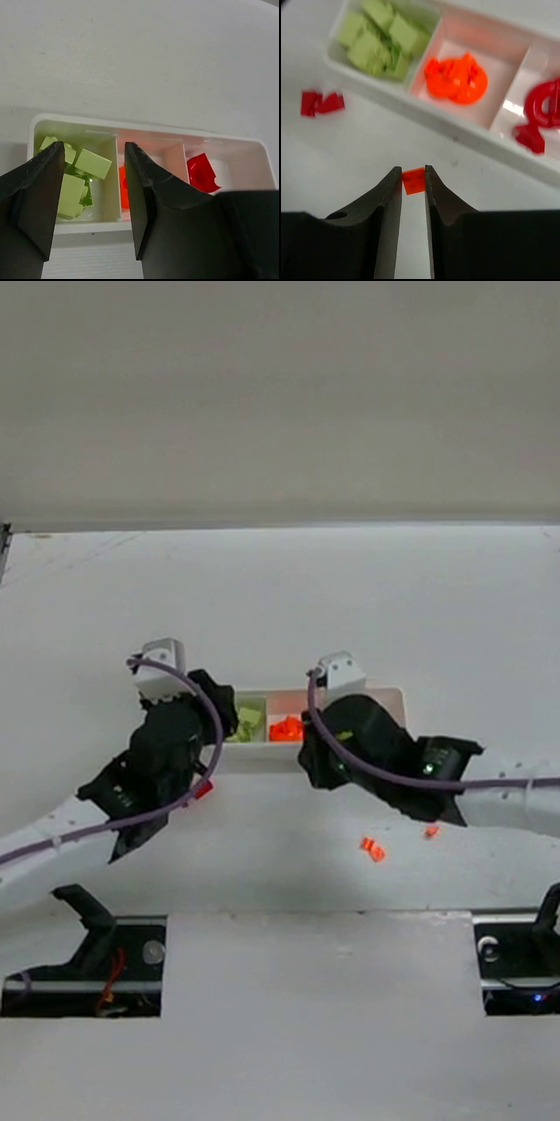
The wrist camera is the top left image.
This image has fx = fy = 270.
Q1. Is the tray at <162, 131> on the gripper's right or left side?
A1. right

